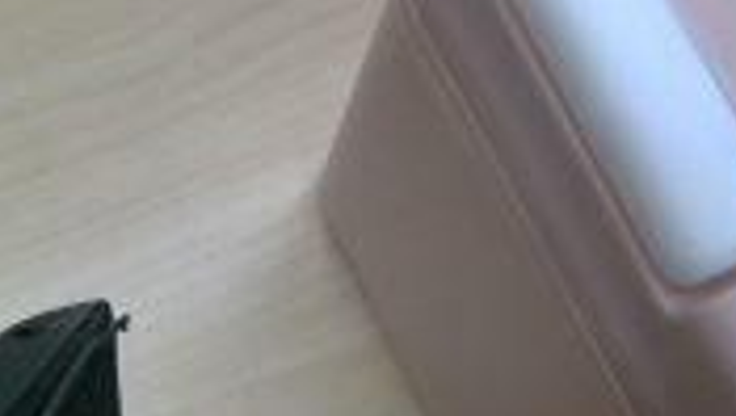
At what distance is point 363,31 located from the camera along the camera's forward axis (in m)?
0.298

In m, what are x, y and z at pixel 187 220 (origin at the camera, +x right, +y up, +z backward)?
(-0.053, -0.004, -0.267)

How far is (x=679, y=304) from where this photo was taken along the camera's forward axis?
13.0 centimetres

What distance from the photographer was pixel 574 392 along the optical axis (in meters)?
0.163

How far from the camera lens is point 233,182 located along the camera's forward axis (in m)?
0.274

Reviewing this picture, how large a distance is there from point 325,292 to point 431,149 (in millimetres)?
102

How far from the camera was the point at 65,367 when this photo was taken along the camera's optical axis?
0.269ft

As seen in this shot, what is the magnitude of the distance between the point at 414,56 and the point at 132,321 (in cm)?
13.2

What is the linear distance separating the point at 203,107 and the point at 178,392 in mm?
87

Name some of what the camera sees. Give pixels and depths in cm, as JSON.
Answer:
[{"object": "box", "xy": [544, 317], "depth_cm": 16.0}]

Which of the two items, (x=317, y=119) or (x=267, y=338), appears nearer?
(x=267, y=338)

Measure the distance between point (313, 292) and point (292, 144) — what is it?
0.152ft

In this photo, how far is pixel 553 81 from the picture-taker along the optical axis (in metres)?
0.134

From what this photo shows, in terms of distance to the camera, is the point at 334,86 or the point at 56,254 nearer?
the point at 56,254

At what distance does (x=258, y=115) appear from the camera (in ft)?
0.926

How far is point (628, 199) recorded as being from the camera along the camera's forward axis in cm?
13.0

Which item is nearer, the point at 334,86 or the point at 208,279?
the point at 208,279

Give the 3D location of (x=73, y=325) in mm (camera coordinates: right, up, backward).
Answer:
(-29, -11, -87)
